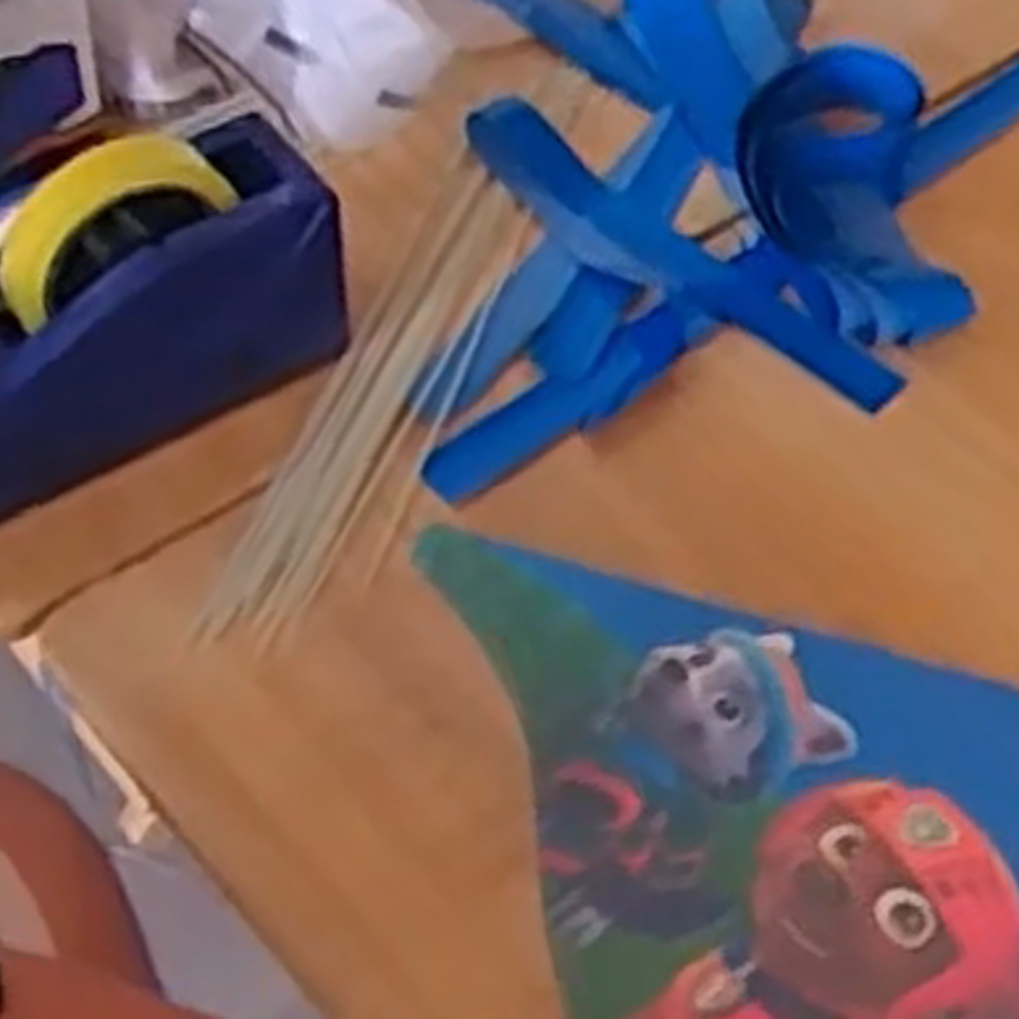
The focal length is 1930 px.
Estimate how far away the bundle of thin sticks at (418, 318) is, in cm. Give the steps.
Edges: (582, 74), (260, 640)
Physical span ≈ 29.5 cm
Apparent span = √((582 − 260)² + (640 − 74)²) = 651 px
Depth = focal length × physical span / apparent span = 1930 × 29.5 / 651 = 87.5 cm
